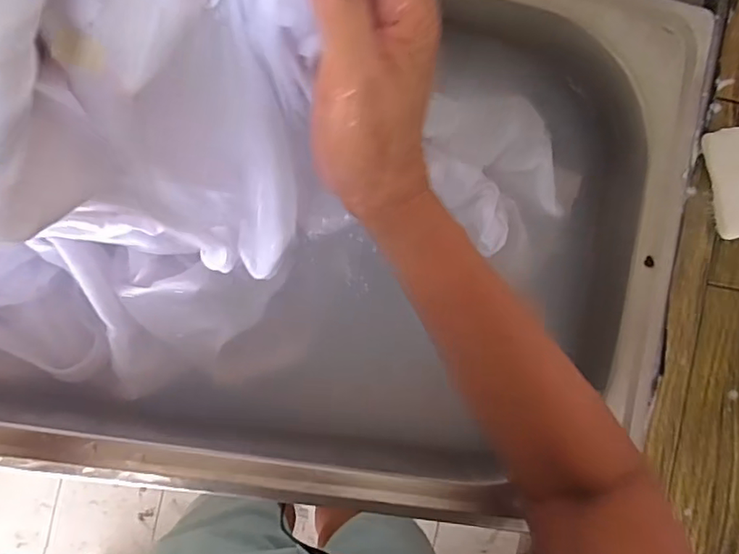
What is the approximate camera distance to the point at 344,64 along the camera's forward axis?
199 millimetres

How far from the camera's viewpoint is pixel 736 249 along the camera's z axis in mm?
404

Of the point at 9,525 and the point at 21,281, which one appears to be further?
the point at 9,525

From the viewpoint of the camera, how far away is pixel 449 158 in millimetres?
427

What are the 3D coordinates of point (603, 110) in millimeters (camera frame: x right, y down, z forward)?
(189, -134, 433)

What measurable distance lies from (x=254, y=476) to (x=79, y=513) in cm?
100.7

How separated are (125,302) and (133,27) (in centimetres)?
23.4

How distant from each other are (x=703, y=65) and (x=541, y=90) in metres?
0.12

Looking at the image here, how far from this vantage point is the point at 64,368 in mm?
413

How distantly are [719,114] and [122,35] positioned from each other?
0.40m

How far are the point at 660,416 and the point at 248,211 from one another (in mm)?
335

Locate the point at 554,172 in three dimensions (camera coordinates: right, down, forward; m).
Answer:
(0.160, -0.090, 0.465)

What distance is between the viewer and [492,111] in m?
0.46

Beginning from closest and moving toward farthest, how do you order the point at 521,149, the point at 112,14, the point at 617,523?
the point at 112,14 < the point at 617,523 < the point at 521,149

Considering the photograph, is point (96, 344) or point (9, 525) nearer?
point (96, 344)

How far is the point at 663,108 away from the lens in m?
0.40

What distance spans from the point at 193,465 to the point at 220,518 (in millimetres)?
273

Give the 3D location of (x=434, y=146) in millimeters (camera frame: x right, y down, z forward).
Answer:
(51, -102, 426)

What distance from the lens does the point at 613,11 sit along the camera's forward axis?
0.40m

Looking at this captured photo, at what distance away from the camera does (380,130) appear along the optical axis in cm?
20.9

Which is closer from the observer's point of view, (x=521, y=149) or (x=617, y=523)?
(x=617, y=523)

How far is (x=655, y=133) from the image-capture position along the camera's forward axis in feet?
1.31

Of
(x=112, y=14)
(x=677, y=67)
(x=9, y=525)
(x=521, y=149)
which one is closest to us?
(x=112, y=14)
